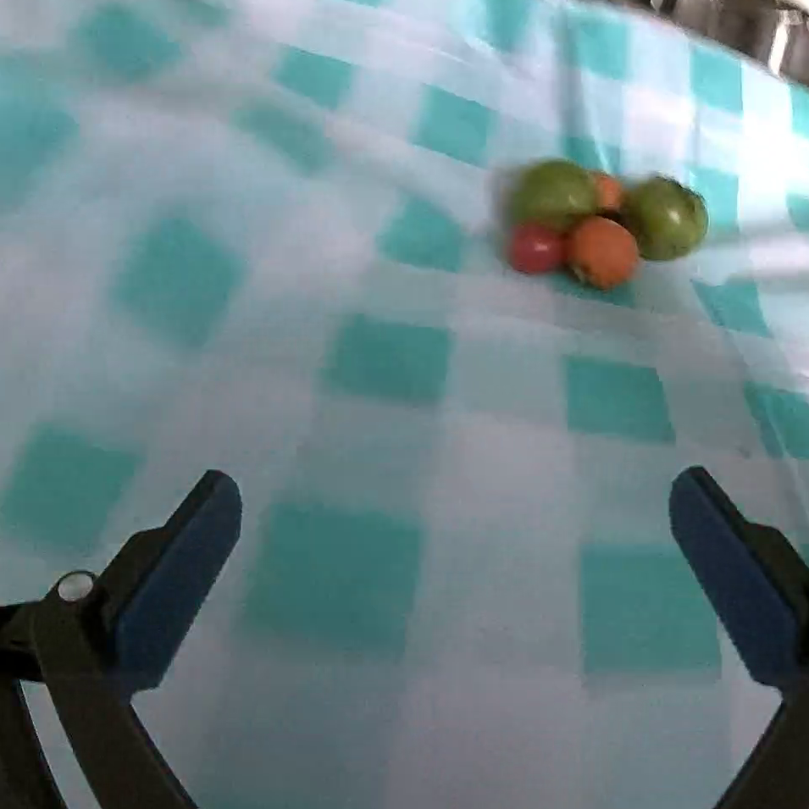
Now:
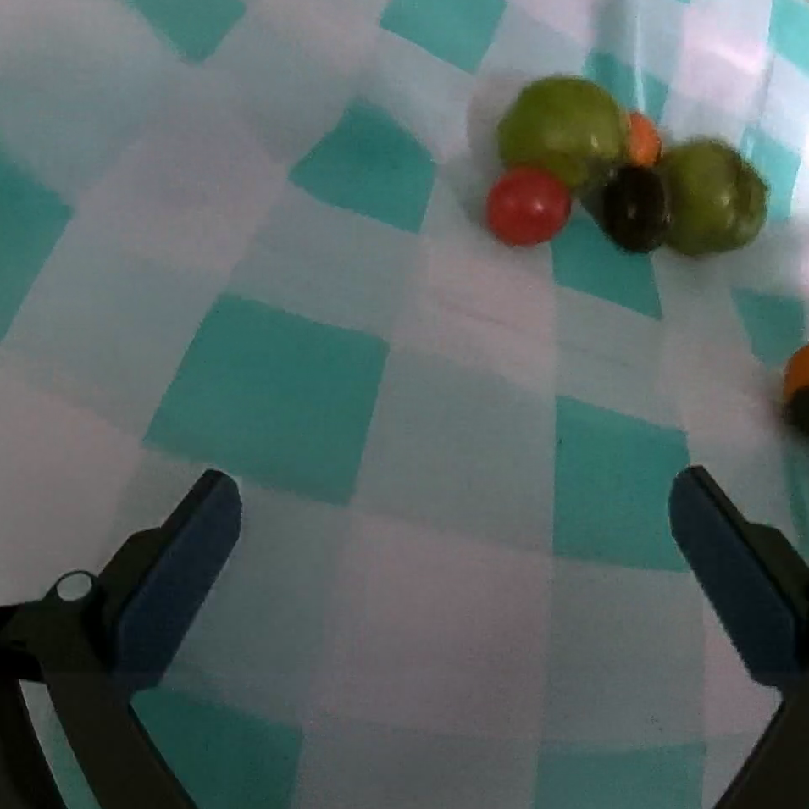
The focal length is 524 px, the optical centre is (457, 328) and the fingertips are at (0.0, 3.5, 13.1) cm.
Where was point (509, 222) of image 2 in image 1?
[527, 262]
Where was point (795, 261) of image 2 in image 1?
[744, 253]
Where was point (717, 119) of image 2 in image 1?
[661, 162]
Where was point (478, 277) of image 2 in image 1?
[511, 302]
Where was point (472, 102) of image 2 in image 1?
[486, 187]
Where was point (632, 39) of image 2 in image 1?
[588, 118]
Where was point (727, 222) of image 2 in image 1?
[680, 232]
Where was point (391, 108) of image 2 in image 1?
[430, 200]
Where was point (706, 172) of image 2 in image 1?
[657, 201]
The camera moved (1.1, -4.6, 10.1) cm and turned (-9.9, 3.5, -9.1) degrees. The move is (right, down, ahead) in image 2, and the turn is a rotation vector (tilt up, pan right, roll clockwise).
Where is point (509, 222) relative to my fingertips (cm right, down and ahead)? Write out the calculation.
In image 1: (527, 262)
Lens distortion: small
Without the rotation = (527, 262) rotated by (9.9, -3.5, 9.1) degrees = (514, 178)
Disparity in y = 178 - 222 = -44 px
Pixels from centre = 178 - 328 = -150 px
Depth = (focal length * move down - pixels from centre * move ahead) / disparity = (524 * (-4.6) - (-150) * 10.1) / (-44) = (-2410.4 - (-1515)) / (-44) = -895.4 / (-44) = 20.3 cm
Right of the camera = (x - centre x) * depth / focal length = (509 - 457) * 20.3 / 524 = 2.0 cm
Down from the camera = (y - centre y) * depth / focal length = (222 - 328) * 20.3 / 524 = -4.1 cm
From the fingertips = (right, down, depth) - fingertips = (2.0, -4.1, 20.3) - (0.0, 3.5, 13.1) = (2.0, -7.6, 7.2) cm
If I closed now, would that point be between the fingertips? no
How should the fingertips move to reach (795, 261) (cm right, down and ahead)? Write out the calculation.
In image 1: (744, 253)
Lens distortion: too large to triangulate
Depth by eye ~ 27.3 cm
Right of the camera ~ 20.8 cm
Down from the camera ~ -4.1 cm
From the fingertips = (right, down, depth) - fingertips = (20.8, -4.1, 27.3) - (0.0, 3.5, 13.1) = (20.8, -7.6, 14.2) cm
If I closed now, would that point be between the fingertips? no
